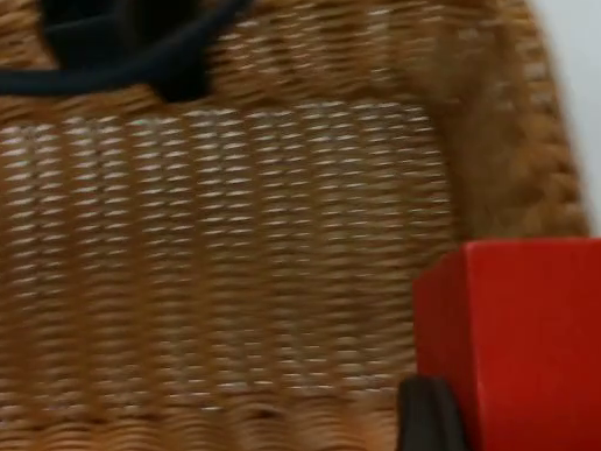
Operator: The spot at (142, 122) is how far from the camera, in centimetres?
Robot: 32.6
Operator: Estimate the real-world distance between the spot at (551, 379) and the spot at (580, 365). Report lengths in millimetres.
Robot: 4
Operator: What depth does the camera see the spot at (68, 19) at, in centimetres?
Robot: 20.8
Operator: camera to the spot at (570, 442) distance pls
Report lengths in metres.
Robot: 0.085
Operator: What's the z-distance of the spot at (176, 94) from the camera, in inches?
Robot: 11.1
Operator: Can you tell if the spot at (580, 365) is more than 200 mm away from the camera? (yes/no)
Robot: No.
